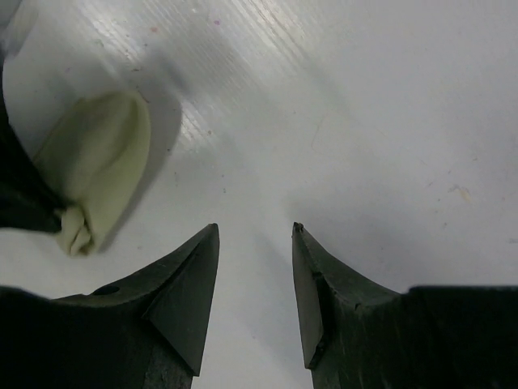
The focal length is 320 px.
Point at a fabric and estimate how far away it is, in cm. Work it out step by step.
Location: (91, 160)
Endpoints: (47, 139), (133, 193)
Apparent size = √((133 − 47)² + (193 − 139)²) = 102 px
True size ≈ 7.1 cm
Distance = focal length × true size / apparent size = 320 × 7.1 / 102 = 22.3 cm
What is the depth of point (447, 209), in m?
0.20
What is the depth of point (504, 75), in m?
0.18
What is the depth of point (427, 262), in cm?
20.8
